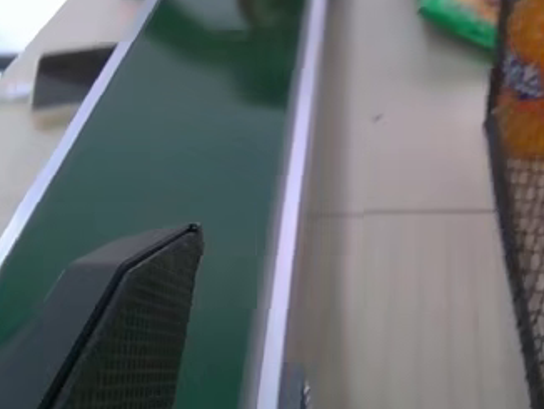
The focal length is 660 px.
Q: How far do you reckon the green belt seen at (164, 159) is from point (362, 211)? (Unit: cm) A rough figure will do.
A: 12 centimetres.
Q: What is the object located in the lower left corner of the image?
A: A black gripper finger with a textured surface.
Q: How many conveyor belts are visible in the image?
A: One.
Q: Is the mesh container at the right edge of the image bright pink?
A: No, the mesh container is black.
Q: depth check: the green belt seen at (164, 159) beyond point (382, 181)?
A: No.
